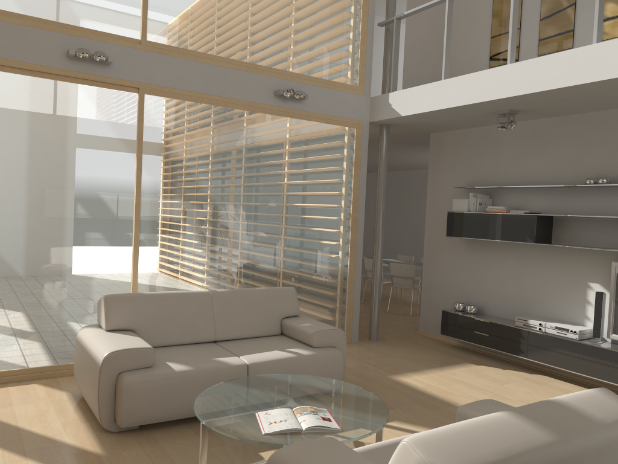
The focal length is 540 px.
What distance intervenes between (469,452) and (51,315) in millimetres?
4088

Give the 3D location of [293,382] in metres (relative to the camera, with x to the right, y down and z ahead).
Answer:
(-0.11, 1.05, 3.74)

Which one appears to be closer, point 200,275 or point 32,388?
point 32,388

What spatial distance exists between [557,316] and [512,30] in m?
2.91

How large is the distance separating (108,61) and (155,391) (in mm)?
2905

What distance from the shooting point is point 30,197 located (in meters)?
4.58

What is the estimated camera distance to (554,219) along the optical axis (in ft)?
18.5

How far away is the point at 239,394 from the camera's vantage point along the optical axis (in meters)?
3.45

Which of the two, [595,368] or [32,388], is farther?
[595,368]

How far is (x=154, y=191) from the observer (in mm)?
5132

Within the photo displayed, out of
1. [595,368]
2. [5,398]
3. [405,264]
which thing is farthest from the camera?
[405,264]

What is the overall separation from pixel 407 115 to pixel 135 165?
117 inches

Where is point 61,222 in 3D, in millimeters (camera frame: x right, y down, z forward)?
(-2185, -83, 4721)

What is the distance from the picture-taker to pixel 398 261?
990 centimetres

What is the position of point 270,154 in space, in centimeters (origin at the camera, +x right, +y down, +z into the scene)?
(-42, -83, 580)

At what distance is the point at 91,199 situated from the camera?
15.9 feet

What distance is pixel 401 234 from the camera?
13064 mm

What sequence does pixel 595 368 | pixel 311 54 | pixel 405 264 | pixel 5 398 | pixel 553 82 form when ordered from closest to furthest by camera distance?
pixel 5 398 → pixel 553 82 → pixel 595 368 → pixel 311 54 → pixel 405 264

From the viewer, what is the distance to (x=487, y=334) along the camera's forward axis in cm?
598

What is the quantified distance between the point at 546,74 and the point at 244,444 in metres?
3.83

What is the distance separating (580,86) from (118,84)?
13.2 feet

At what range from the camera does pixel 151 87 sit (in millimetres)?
5057

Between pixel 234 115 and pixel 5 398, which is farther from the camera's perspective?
pixel 234 115
